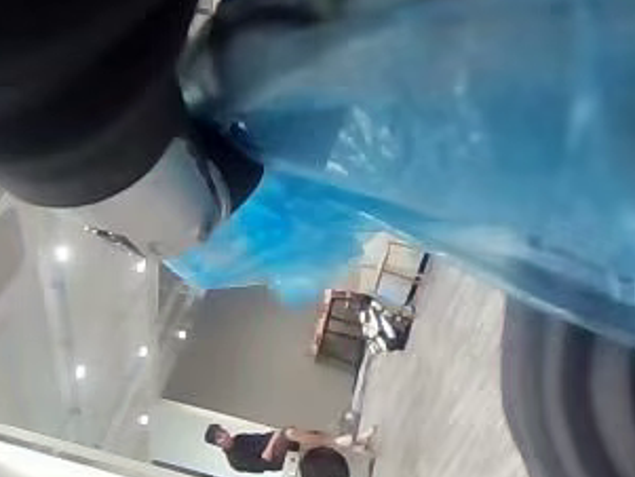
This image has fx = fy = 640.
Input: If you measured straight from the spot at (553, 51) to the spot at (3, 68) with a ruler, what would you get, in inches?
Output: 2.3 in.
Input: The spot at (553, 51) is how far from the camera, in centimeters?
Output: 7.2 cm.
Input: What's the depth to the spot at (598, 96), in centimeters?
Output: 6.6 cm.
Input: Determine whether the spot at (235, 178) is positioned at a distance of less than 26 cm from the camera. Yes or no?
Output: Yes.
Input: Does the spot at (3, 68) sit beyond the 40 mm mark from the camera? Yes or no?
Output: Yes.
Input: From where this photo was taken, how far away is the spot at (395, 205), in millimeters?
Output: 98 mm.
